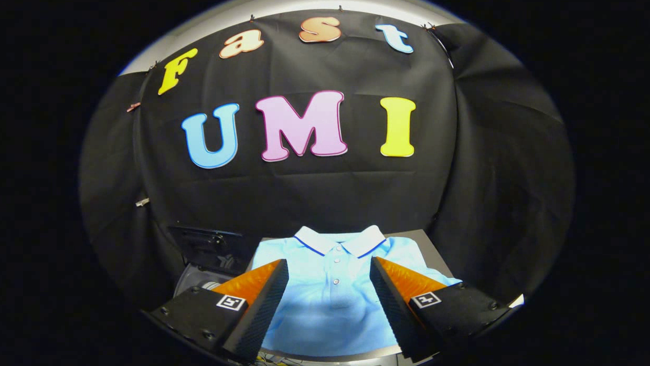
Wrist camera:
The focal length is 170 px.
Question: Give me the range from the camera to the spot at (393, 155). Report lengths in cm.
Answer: ~70.8 centimeters.

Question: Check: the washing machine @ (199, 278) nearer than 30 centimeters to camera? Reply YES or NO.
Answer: NO.

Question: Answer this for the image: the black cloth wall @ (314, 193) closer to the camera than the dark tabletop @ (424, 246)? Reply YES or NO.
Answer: NO.

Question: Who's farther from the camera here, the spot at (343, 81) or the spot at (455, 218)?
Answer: The spot at (455, 218).

